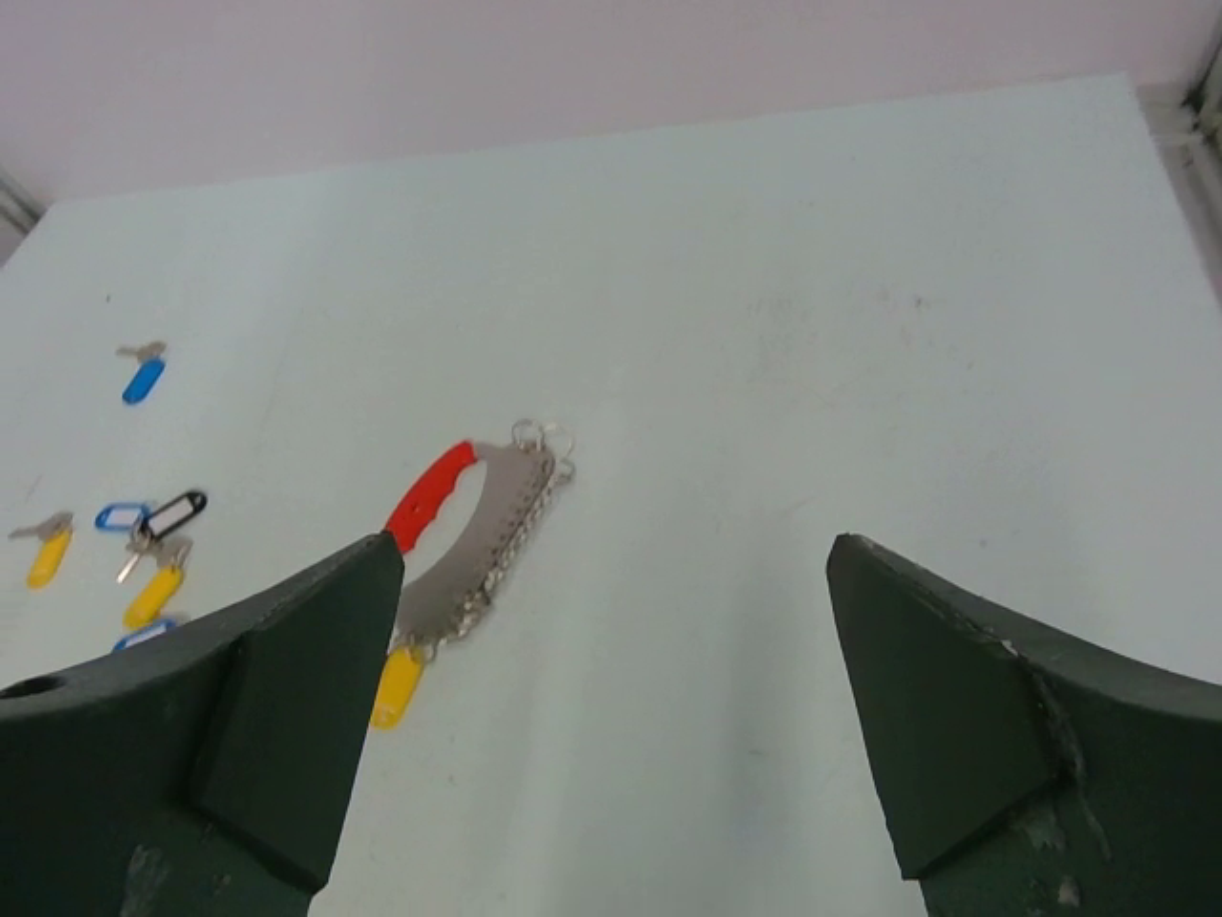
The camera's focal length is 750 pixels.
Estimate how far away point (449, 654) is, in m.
0.44
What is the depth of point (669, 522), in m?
0.45
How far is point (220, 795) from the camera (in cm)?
8.3
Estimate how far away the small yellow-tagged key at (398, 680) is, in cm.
41.2
